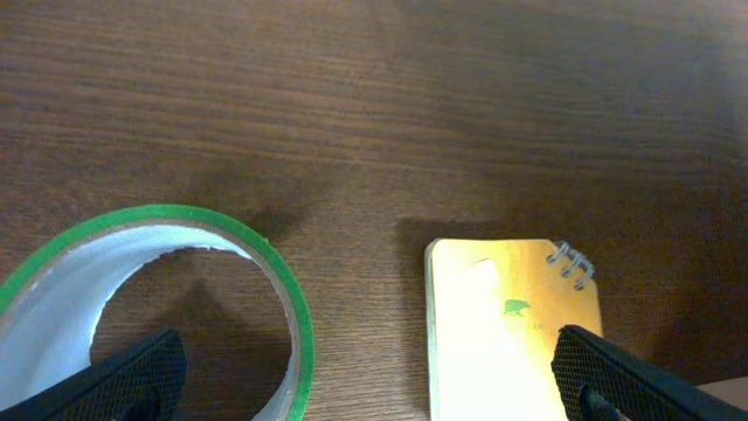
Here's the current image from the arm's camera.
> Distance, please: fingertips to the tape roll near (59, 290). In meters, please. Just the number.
0.097
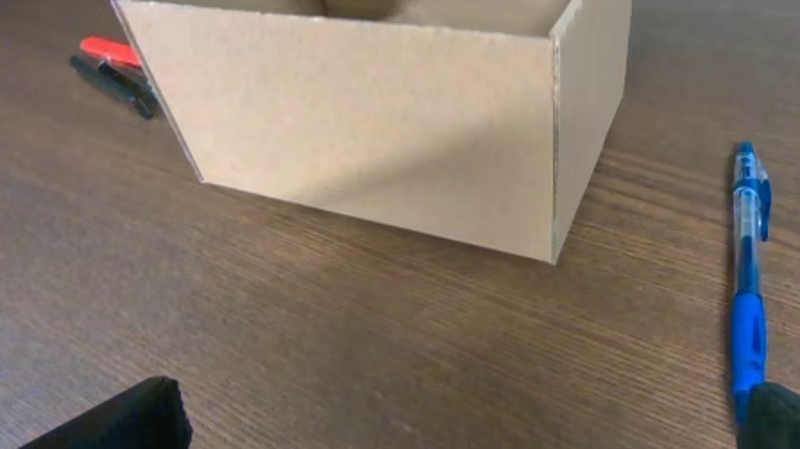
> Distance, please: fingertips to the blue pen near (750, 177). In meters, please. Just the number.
0.218
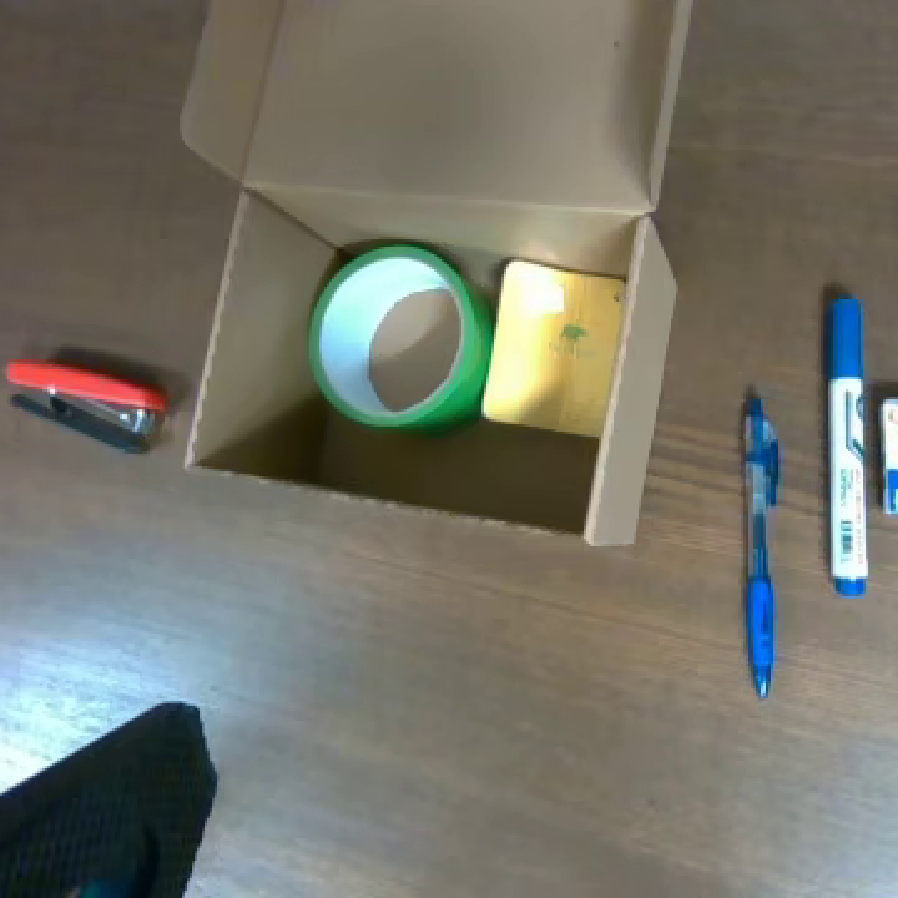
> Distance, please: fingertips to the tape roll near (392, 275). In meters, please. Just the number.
0.360
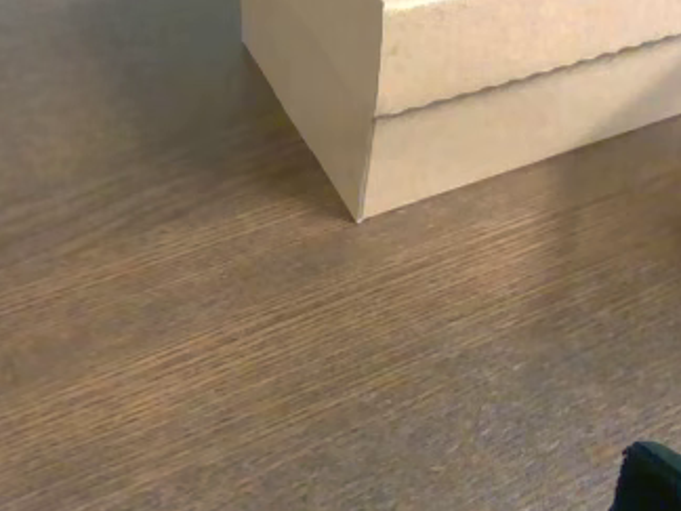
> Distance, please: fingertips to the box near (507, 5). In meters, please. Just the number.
0.175
